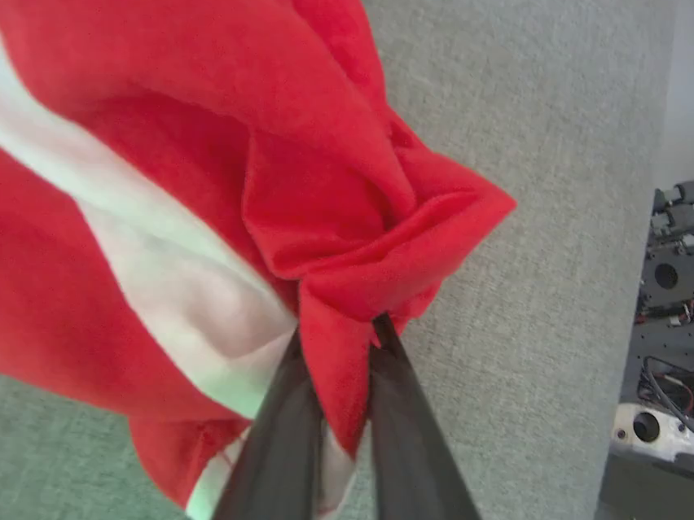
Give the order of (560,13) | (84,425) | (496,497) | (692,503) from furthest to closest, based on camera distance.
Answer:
(692,503), (560,13), (496,497), (84,425)

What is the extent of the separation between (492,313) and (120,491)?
4.71 inches

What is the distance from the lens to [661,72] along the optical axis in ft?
0.55

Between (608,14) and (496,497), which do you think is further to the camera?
(608,14)

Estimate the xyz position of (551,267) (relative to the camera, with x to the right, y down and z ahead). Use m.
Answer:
(0.075, 0.003, 0.144)

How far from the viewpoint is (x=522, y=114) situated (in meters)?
0.15

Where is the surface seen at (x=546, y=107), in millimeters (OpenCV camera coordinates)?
(78, -60, 150)

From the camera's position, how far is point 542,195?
145 millimetres

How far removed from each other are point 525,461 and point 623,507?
10.56 inches

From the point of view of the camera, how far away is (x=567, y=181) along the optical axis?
0.15 meters

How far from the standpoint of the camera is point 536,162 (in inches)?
5.74

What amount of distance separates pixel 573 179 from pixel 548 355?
0.07 m

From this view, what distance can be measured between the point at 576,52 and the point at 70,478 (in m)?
0.23

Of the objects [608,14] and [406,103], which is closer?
[406,103]

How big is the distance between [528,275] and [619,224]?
50 mm

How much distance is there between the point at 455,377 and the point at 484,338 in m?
0.02

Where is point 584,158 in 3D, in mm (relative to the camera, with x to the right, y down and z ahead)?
(93, -40, 152)

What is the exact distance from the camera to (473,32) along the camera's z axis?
5.73 inches

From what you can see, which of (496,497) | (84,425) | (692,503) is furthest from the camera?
(692,503)

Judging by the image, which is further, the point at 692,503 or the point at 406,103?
the point at 692,503

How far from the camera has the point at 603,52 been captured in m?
0.16

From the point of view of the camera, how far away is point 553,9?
0.16 metres

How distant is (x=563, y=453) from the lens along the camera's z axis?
0.474 ft
